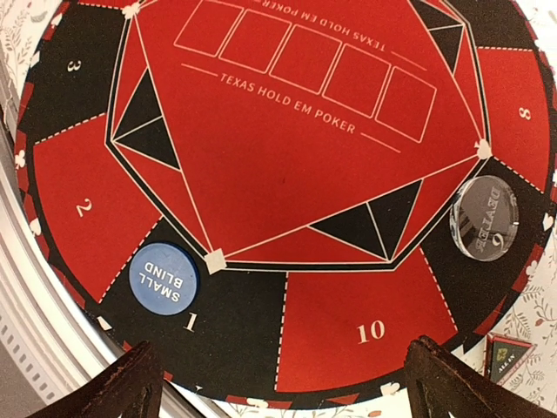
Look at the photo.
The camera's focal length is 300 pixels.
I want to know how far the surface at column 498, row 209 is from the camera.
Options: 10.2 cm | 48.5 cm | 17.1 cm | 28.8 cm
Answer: 17.1 cm
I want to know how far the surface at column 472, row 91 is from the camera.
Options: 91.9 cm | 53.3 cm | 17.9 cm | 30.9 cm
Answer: 17.9 cm
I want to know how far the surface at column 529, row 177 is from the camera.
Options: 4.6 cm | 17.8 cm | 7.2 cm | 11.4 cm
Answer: 17.8 cm
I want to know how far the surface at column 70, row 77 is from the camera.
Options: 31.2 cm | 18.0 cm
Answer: 18.0 cm
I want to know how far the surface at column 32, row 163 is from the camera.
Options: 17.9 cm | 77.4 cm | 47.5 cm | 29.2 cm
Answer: 17.9 cm
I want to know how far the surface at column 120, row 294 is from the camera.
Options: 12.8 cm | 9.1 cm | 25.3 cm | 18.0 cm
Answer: 18.0 cm
